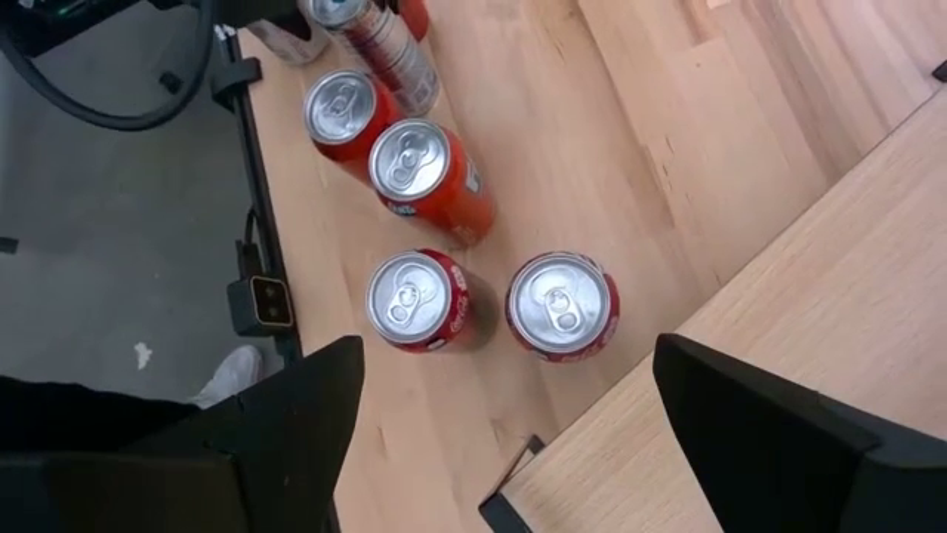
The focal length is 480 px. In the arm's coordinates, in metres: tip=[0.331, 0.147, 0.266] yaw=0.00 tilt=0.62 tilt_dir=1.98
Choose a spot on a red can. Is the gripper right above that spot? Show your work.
Red can: at (564, 305)
Where the gripper would land: (569, 360)
Offset right in the picture ≈ -0.001 m
Offset up in the picture ≈ 0.029 m
Picture right, in the arm's axes = (cos(yaw), sin(yaw)) = (cos(0.00), sin(0.00)) = (1.000, 0.000)
Picture up, in the arm's axes = (-sin(yaw), cos(yaw)) = (0.000, 1.000)
Move = offset right · picture right + offset up · picture up = -0.001 · (1.000, 0.000) + 0.029 · (0.000, 1.000) = (-0.001, 0.029) m
New position = tip + move = (0.331, 0.147) + (-0.001, 0.029) = (0.330, 0.176) m
Length of the move = √((-0.001)² + 0.029²) = 0.029 m
Lined up (within 0.02 m)? 0.029 ≥ 0.02, so no
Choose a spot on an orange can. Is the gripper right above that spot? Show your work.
Orange can: at (429, 184)
Where the gripper would land: (569, 360)
Offset right in the picture ≈ -0.079 m
Offset up in the picture ≈ 0.106 m
Picture right, in the arm's axes = (cos(yaw), sin(yaw)) = (cos(0.00), sin(0.00)) = (1.000, 0.000)
Picture up, in the arm's axes = (-sin(yaw), cos(yaw)) = (0.000, 1.000)
Move = offset right · picture right + offset up · picture up = -0.079 · (1.000, 0.000) + 0.106 · (0.000, 1.000) = (-0.079, 0.106) m
New position = tip + move = (0.331, 0.147) + (-0.079, 0.106) = (0.252, 0.253) m
Length of the move = √((-0.079)² + 0.106²) = 0.132 m
Lined up (within 0.02 m)? 0.132 ≥ 0.02, so no
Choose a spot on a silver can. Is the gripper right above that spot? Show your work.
Silver can: at (366, 27)
Where the gripper would land: (569, 360)
Offset right in the picture ≈ -0.129 m
Offset up in the picture ≈ 0.228 m
Picture right, in the arm's axes = (cos(yaw), sin(yaw)) = (cos(0.00), sin(0.00)) = (1.000, 0.000)
Picture up, in the arm's axes = (-sin(yaw), cos(yaw)) = (0.000, 1.000)
Move = offset right · picture right + offset up · picture up = -0.129 · (1.000, 0.000) + 0.228 · (0.000, 1.000) = (-0.129, 0.228) m
New position = tip + move = (0.331, 0.147) + (-0.129, 0.228) = (0.202, 0.375) m
Length of the move = √((-0.129)² + 0.228²) = 0.262 m
Lined up (within 0.02 m)? 0.262 ≥ 0.02, so no
